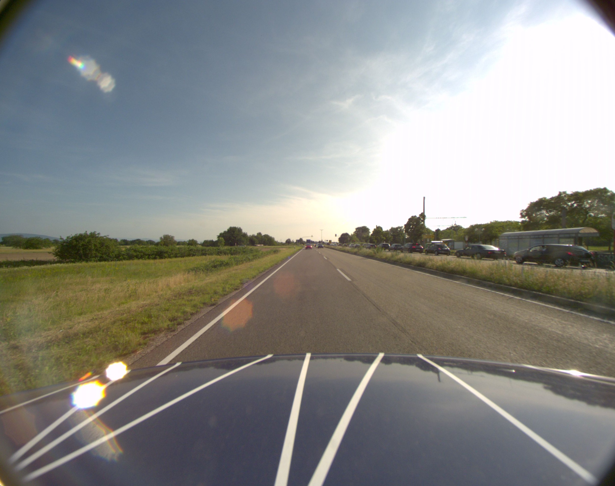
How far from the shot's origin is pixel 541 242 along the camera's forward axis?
20946mm

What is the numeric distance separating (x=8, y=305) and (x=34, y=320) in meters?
5.61

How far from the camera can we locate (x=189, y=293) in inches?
310

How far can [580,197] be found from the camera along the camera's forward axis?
99.2ft

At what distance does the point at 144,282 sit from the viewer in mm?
13375

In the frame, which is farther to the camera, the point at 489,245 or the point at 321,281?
the point at 489,245

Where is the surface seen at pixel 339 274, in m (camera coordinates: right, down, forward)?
(1.62, 1.54, 11.42)

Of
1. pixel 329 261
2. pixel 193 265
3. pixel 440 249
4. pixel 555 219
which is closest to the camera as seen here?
pixel 329 261

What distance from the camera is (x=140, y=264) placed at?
24.1 m

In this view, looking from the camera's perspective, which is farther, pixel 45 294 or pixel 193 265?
pixel 193 265

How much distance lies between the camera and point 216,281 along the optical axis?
992 centimetres

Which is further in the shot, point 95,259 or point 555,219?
point 555,219

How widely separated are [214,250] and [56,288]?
2574 centimetres

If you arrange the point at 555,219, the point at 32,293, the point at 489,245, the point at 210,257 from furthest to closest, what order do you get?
the point at 489,245 > the point at 555,219 > the point at 210,257 > the point at 32,293

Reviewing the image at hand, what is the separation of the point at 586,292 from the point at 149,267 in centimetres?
2679

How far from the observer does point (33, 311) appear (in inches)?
294

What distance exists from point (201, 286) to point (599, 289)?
12.2m

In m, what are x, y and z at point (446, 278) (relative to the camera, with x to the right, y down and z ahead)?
(5.62, 1.35, 8.80)

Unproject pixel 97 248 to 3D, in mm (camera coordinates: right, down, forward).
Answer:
(-27414, 400, 27996)

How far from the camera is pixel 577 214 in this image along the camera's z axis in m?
30.0

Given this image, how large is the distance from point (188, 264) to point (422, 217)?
39190 mm

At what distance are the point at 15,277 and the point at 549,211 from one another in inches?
2377

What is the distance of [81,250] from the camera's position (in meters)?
27.1
